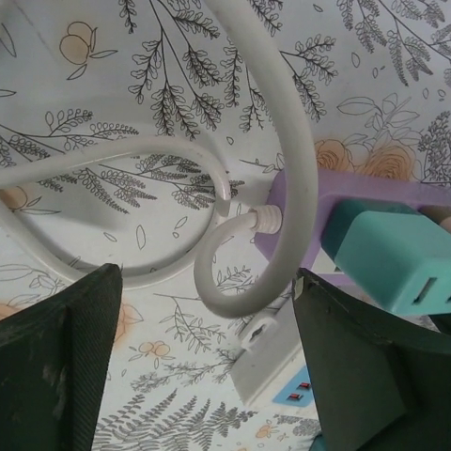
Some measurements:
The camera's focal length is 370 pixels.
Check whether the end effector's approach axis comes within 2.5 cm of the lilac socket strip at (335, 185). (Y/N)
N
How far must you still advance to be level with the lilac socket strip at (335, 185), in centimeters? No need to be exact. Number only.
4
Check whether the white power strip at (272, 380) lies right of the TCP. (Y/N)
Y
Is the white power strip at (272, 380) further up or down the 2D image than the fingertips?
down
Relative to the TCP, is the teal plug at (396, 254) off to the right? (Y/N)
Y
